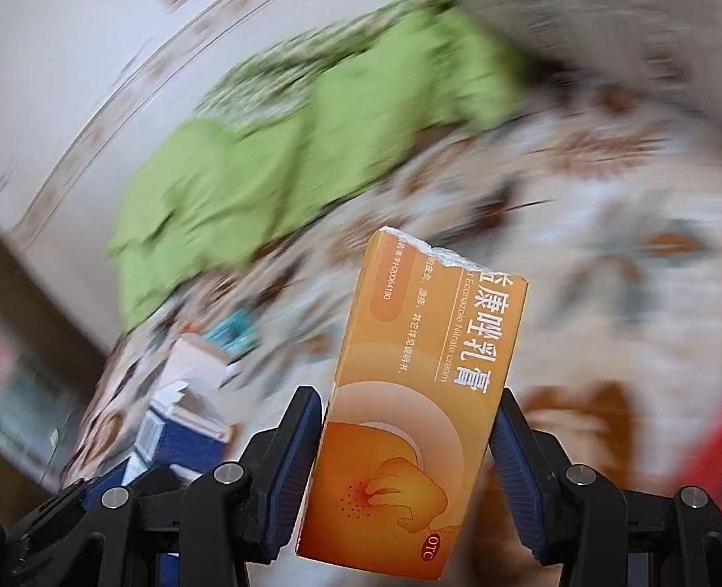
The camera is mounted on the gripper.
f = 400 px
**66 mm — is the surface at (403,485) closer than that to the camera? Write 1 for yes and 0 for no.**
0

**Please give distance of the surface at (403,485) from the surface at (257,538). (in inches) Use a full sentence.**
In the real scene, the surface at (403,485) and the surface at (257,538) are separated by 2.0 in, point to point.

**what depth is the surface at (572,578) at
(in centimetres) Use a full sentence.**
Relative to the camera, the surface at (572,578) sits at a depth of 4.9 cm.

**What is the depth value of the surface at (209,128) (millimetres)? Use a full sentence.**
The estimated depth of the surface at (209,128) from the camera is 800 mm.

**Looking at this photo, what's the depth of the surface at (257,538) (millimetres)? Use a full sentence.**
Relative to the camera, the surface at (257,538) sits at a depth of 66 mm.

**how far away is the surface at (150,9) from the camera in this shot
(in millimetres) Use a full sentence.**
Along the camera's viewing axis, the surface at (150,9) is 801 mm out.

